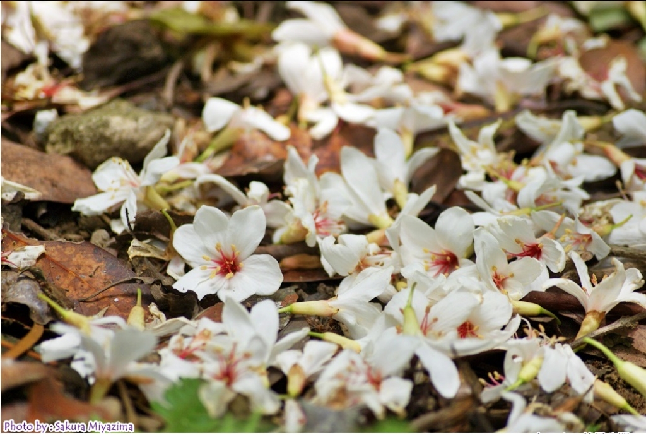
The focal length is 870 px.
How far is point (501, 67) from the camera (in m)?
0.456
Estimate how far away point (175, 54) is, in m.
0.478
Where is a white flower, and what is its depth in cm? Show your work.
Position in the image: (226, 254)
Endpoints: (177, 228), (279, 286)
Size in pixels = √((279 − 177)² + (286 − 228)²) = 117 px
True size ≈ 4.6 cm
Distance from the camera = focal length × true size / size in pixels = 870 × 4.6 / 117 = 34.2 cm
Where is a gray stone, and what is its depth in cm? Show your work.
Position in the image: (108, 133)
Endpoints: (48, 141), (171, 125)
Size in pixels = √((171 − 48)² + (141 − 125)²) = 124 px
True size ≈ 5.8 cm
Distance from the camera = focal length × true size / size in pixels = 870 × 5.8 / 124 = 40.7 cm
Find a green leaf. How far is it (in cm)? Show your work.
Position in the image: (205, 24)
Endpoints: (150, 17), (269, 32)
Size in pixels = √((269 − 150)² + (32 − 17)²) = 120 px
True size ≈ 6.4 cm
Distance from the camera = focal length × true size / size in pixels = 870 × 6.4 / 120 = 46.4 cm
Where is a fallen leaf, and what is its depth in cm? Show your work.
Position in the image: (58, 404)
Endpoints: (29, 396), (110, 418)
Size in pixels = √((110 − 29)² + (418 − 396)²) = 84 px
True size ≈ 2.8 cm
Distance from the camera = focal length × true size / size in pixels = 870 × 2.8 / 84 = 29.0 cm
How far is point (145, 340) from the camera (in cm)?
28.9
